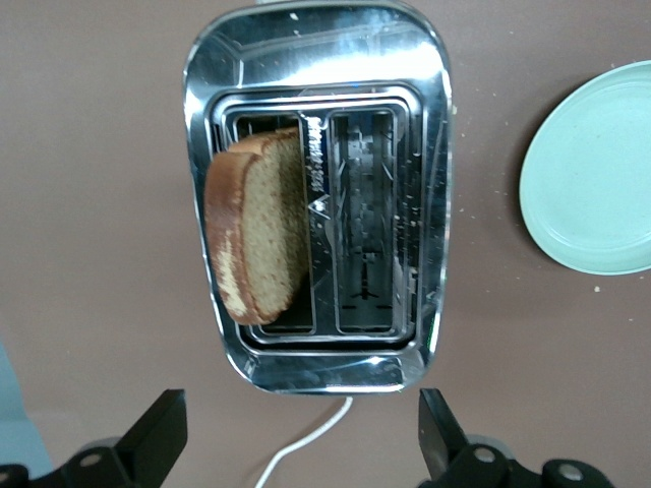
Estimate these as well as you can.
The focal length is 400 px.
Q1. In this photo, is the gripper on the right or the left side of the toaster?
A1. left

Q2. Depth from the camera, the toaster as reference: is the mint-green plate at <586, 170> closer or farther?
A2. farther

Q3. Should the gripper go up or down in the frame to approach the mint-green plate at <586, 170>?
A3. up

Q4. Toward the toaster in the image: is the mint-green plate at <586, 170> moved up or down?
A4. up

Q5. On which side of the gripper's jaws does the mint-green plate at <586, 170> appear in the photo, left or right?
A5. right

